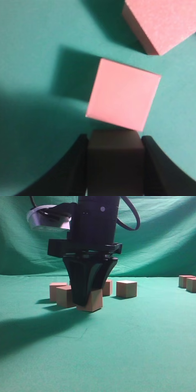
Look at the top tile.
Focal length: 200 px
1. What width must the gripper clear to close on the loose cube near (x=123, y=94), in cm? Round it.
3
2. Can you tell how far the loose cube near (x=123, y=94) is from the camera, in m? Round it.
0.10
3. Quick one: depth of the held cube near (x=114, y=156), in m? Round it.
0.10
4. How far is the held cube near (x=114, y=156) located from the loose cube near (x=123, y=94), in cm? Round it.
3
